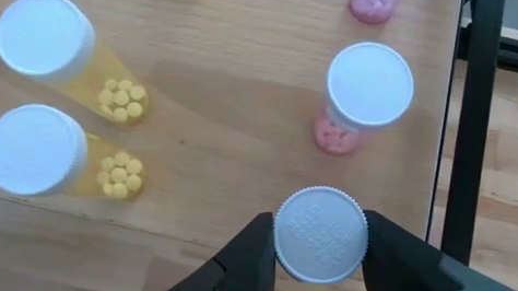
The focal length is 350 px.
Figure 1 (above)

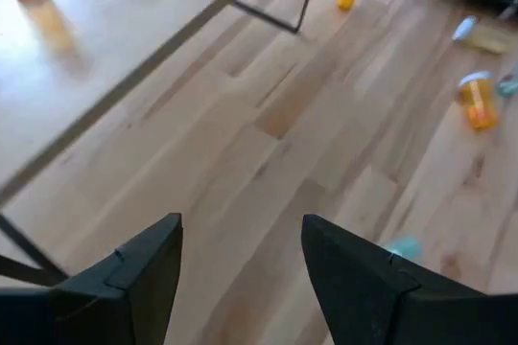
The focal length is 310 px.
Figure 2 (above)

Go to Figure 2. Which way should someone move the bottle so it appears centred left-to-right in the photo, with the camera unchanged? Left
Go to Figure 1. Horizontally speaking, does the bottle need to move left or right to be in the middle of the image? Right
